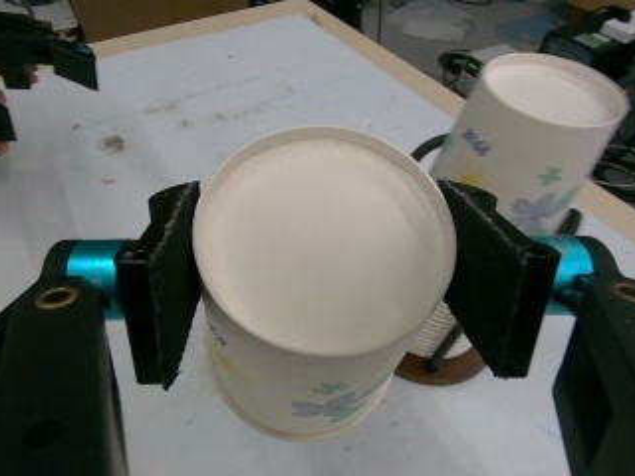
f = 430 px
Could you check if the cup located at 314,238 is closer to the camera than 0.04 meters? no
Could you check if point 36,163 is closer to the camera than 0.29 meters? no
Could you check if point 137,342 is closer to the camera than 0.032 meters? no
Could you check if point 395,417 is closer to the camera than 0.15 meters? no
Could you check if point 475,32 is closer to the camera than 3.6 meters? yes
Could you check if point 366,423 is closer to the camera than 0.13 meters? no
